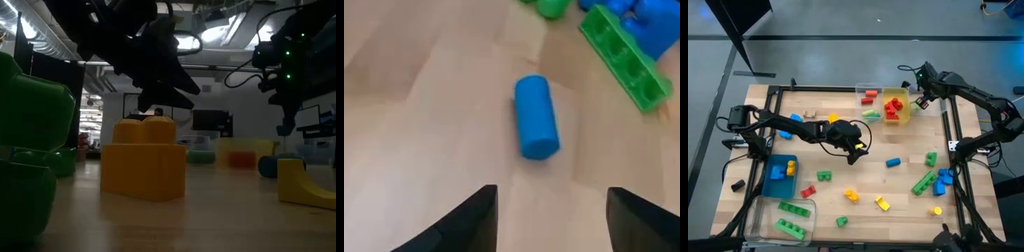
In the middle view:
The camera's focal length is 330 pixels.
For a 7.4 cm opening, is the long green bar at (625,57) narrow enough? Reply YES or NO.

YES

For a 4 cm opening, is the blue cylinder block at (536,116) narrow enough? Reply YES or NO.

YES

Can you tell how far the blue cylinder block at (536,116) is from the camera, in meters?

approx. 0.247 m

